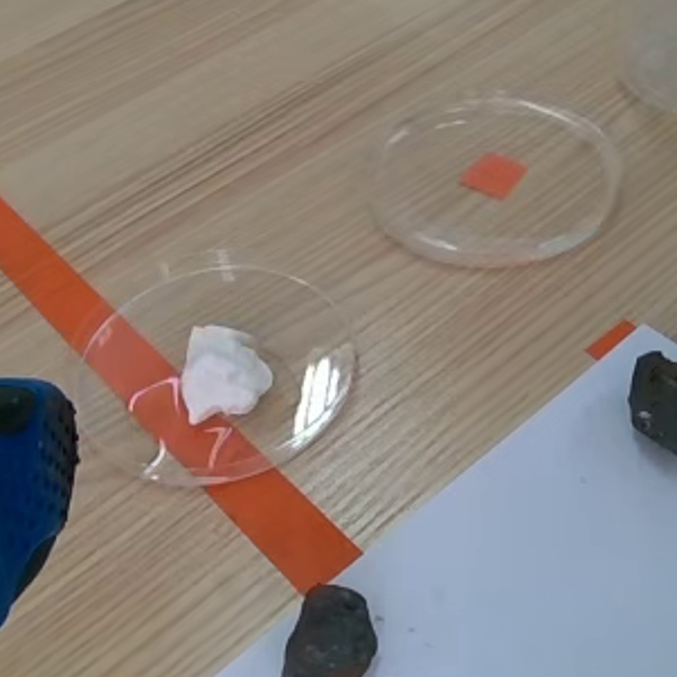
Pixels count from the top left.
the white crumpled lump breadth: 1.0 inches
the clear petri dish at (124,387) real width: 3.5 inches
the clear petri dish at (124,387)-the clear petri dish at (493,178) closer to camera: the clear petri dish at (124,387)
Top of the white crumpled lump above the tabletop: 0.6 inches
